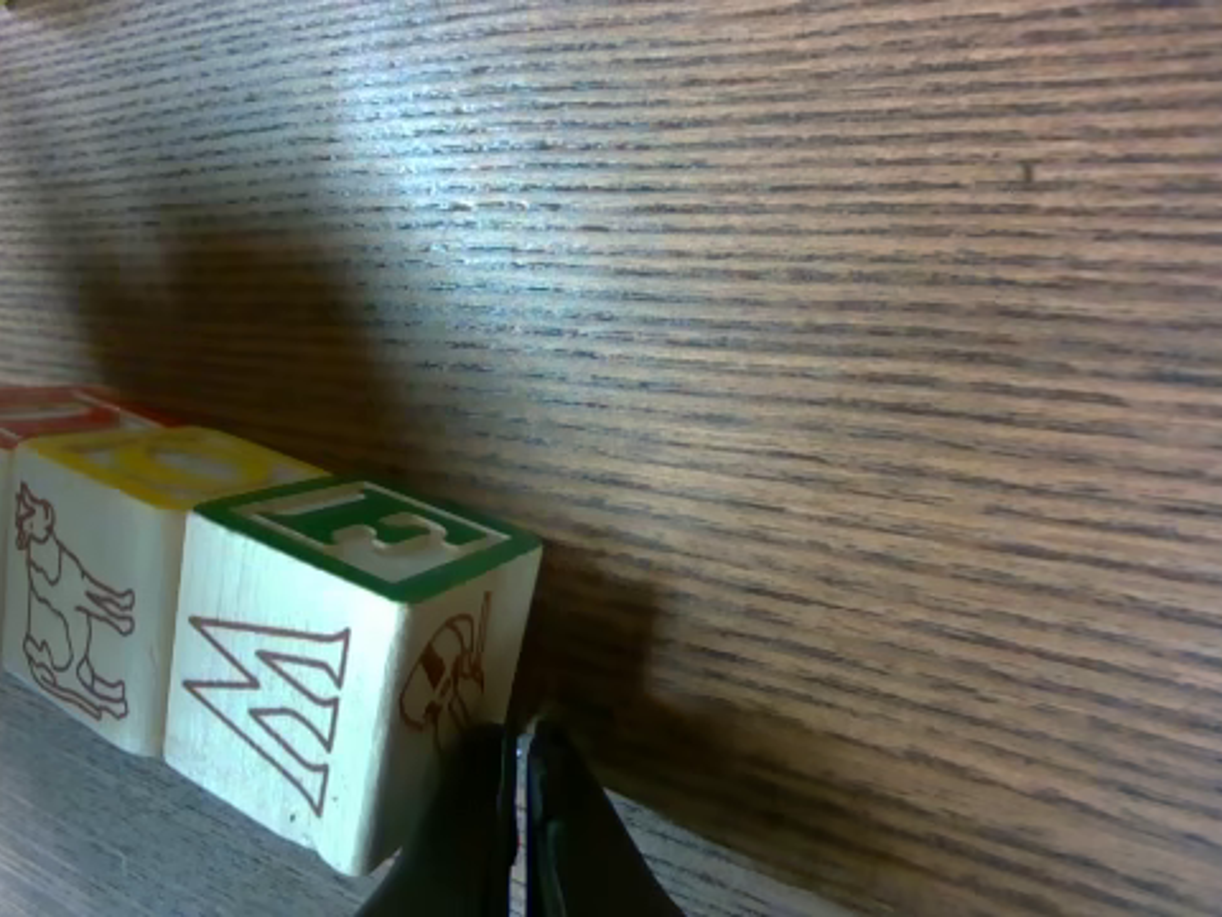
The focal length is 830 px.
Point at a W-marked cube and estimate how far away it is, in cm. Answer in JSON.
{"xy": [355, 602], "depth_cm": 7.4}
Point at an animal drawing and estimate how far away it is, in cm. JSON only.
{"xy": [77, 599], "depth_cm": 9.0}
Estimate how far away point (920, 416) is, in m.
0.076
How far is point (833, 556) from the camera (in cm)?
8.1
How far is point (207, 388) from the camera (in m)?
0.121
